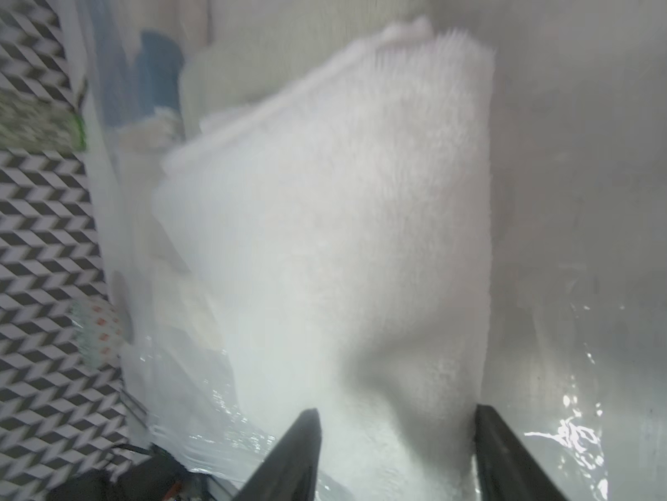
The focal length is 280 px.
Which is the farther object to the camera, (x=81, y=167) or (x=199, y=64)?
(x=81, y=167)

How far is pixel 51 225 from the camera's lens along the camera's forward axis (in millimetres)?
596

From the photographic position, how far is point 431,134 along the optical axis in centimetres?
7.8

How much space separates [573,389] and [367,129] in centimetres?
12.1

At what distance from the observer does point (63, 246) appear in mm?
611

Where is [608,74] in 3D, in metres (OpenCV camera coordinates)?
(0.092, -0.055, 0.084)

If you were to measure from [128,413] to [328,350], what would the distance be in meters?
0.725

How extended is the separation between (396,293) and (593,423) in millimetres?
94

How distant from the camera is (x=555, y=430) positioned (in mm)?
105

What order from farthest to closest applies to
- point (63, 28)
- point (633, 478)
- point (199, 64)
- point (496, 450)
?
1. point (63, 28)
2. point (199, 64)
3. point (633, 478)
4. point (496, 450)

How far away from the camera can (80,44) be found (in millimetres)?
514

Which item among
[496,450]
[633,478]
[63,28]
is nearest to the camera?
[496,450]

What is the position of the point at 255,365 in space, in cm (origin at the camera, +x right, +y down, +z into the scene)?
(-4.4, 6.4, 17.1)

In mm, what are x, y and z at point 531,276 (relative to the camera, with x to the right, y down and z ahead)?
(81, 10, 104)

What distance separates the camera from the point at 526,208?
102 millimetres

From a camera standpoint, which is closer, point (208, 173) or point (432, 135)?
point (432, 135)

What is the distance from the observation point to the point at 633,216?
3.27 inches

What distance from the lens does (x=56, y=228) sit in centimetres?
60.0

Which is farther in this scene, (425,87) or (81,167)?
(81,167)

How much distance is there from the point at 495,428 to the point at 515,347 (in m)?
0.052

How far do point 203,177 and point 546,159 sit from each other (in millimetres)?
151

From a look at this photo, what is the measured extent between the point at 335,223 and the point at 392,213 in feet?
0.072

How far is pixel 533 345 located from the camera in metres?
0.107
